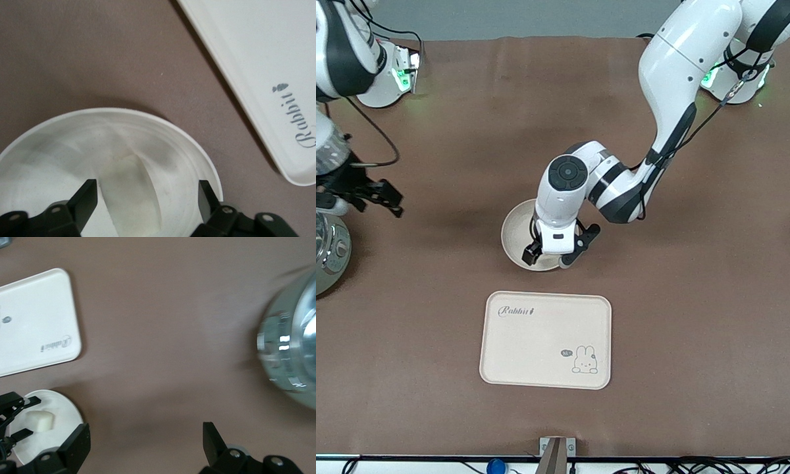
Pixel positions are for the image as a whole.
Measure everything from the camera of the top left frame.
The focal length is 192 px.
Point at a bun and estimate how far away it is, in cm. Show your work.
Pixel: (130, 197)
Edges: (107, 207), (154, 189)
Apparent size = √((154 - 107)² + (207 - 189)²) = 50 px
Physical size ≈ 4.3 cm
Distance = focal length × physical size / apparent size = 192 × 4.3 / 50 = 16.5 cm
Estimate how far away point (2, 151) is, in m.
0.155
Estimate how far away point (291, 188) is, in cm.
20.9
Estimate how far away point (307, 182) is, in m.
0.198
